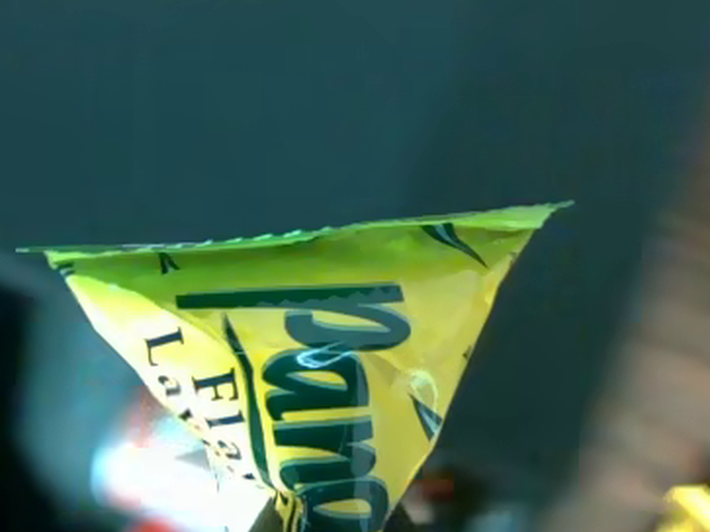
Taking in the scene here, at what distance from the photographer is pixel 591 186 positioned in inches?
7.42

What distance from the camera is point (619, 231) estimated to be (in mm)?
190

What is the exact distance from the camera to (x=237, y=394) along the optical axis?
6.4 centimetres

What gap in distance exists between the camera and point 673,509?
189mm

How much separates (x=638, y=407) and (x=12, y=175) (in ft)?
0.624

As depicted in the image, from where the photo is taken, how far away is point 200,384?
2.54 inches

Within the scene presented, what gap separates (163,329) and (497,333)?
157 millimetres

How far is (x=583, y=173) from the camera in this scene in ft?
0.616

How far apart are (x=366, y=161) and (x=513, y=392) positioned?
10.4 centimetres

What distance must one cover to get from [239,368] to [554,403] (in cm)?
16.5

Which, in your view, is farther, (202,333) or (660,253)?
(660,253)

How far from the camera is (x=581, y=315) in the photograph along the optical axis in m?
0.198

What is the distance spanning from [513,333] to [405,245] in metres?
0.145

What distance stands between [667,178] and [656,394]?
0.216 feet

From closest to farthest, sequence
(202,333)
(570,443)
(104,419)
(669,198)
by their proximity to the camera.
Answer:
1. (202,333)
2. (669,198)
3. (570,443)
4. (104,419)

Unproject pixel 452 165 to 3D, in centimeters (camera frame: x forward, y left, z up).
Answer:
(15.2, -2.3, 2.3)

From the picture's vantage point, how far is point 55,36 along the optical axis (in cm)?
15.2

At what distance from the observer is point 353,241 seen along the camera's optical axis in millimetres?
69

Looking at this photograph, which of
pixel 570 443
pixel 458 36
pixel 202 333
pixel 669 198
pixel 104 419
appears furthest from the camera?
pixel 104 419

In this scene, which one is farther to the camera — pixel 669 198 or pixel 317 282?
pixel 669 198

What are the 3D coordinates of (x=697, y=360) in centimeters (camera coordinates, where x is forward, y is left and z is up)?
(19.3, -10.2, -2.9)

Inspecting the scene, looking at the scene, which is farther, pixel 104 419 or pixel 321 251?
pixel 104 419

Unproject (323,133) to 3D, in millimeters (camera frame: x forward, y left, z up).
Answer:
(143, 7, 29)
